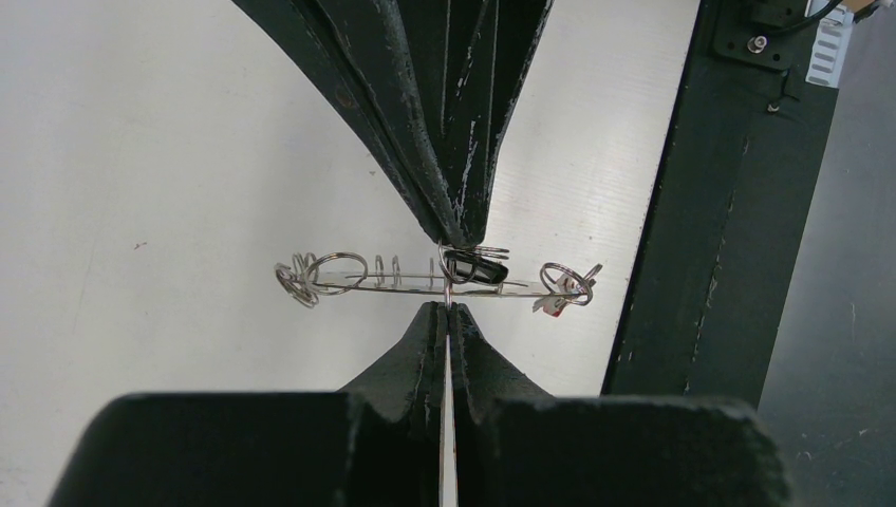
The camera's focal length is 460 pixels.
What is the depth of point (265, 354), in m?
0.388
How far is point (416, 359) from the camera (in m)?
0.095
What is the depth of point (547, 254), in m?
0.389
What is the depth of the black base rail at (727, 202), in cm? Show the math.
Physical size ≈ 13.5 cm
Opposite edges: (654, 184), (805, 223)
Size in the image = sqrt((805 - 654)^2 + (223 - 184)^2) = 156 px
Depth = focal length * physical size / size in the image = 460 * 13.5 / 156 = 39.8 cm
